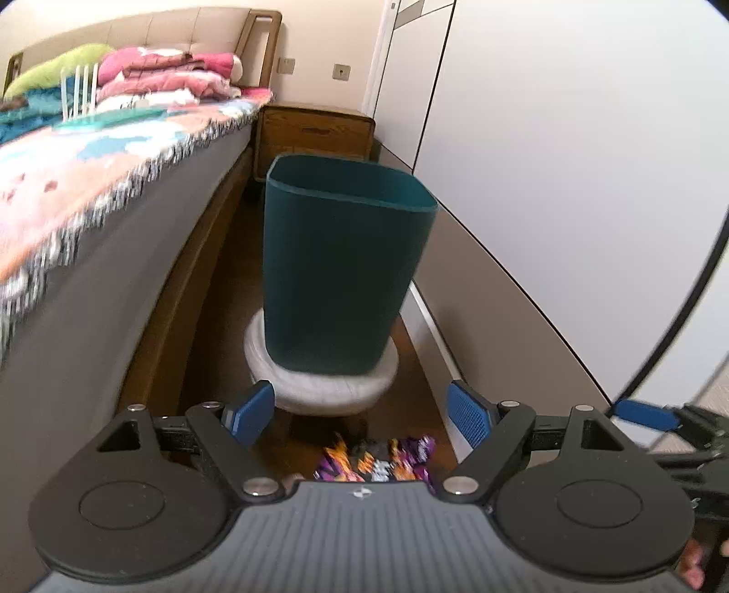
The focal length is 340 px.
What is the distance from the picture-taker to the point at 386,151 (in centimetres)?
125.6

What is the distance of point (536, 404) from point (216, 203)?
77.2cm

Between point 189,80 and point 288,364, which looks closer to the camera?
point 288,364

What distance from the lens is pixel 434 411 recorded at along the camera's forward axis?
70.7cm

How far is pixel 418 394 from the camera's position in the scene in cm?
74.3

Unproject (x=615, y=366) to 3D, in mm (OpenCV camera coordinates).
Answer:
(297, 74, 311)

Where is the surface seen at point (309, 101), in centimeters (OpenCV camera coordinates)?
(-26.3, -101.3, 148.9)

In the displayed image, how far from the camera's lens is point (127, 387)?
0.971 feet

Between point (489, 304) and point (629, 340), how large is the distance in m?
0.305

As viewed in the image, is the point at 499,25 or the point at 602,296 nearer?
the point at 602,296

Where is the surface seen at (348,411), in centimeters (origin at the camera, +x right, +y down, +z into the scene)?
(-2.0, 17.1, 51.8)

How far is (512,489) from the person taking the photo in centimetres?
5.2

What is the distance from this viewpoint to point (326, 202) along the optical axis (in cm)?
35.2

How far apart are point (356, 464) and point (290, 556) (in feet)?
1.866

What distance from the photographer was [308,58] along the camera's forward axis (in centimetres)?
134.6

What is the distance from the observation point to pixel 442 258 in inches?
30.42

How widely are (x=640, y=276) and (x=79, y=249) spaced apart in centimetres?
53.9

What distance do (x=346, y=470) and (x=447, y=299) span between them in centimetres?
42.2

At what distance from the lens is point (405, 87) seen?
41.12 inches

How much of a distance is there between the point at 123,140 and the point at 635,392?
73.3 centimetres

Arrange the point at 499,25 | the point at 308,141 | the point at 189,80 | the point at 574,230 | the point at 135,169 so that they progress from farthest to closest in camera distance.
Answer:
the point at 308,141, the point at 189,80, the point at 499,25, the point at 574,230, the point at 135,169

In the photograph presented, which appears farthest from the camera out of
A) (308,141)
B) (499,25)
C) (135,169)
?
(308,141)
